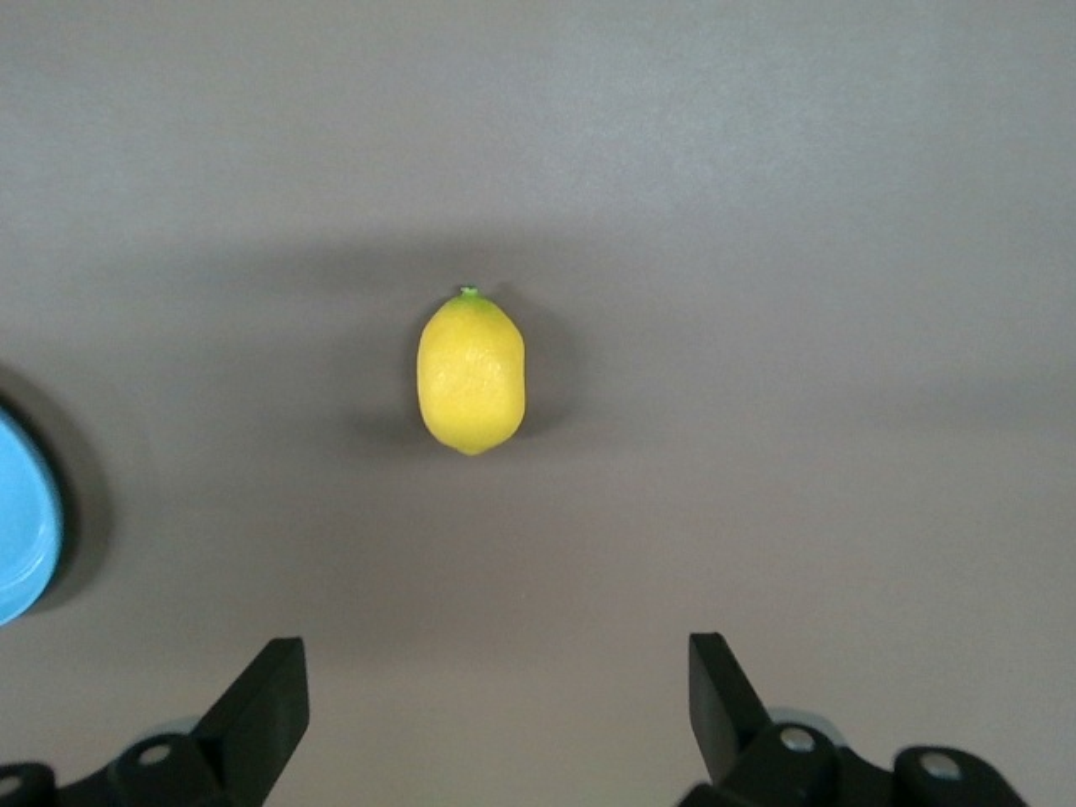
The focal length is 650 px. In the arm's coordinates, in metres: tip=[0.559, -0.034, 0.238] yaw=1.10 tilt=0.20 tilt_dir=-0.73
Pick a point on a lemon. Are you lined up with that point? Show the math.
Lemon: at (473, 390)
Going straight down, the gripper lands at: (540, 383)
Error right in the picture ≈ -0.032 m
Error up in the picture ≈ 0.012 m
Picture right, in the arm's axes = (cos(yaw), sin(yaw)) = (cos(1.10), sin(1.10)) = (0.454, 0.891)
Picture up, in the arm's axes = (-sin(yaw), cos(yaw)) = (-0.891, 0.454)
Move = error right · picture right + error up · picture up = -0.032 · (0.454, 0.891) + 0.012 · (-0.891, 0.454) = (-0.025, -0.023) m
Goal = tip + move = (0.559, -0.034) + (-0.025, -0.023) = (0.534, -0.057) m
Distance to move = √((-0.025)² + (-0.023)²) = 0.034 m
Lined up (within 0.02 m)? 0.034 ≥ 0.02, so no
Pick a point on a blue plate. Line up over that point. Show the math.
Blue plate: at (31, 513)
Going straight down, the gripper lands at: (540, 383)
Error right in the picture ≈ -0.334 m
Error up in the picture ≈ -0.084 m
Picture right, in the arm's axes = (cos(yaw), sin(yaw)) = (cos(1.10), sin(1.10)) = (0.454, 0.891)
Picture up, in the arm's axes = (-sin(yaw), cos(yaw)) = (-0.891, 0.454)
Move = error right · picture right + error up · picture up = -0.334 · (0.454, 0.891) + (-0.084) · (-0.891, 0.454) = (-0.077, -0.336) m
Goal = tip + move = (0.559, -0.034) + (-0.077, -0.336) = (0.482, -0.370) m
Distance to move = √((-0.077)² + (-0.336)²) = 0.345 m
Lined up before moving (within 0.02 m)? 0.345 ≥ 0.02, so no
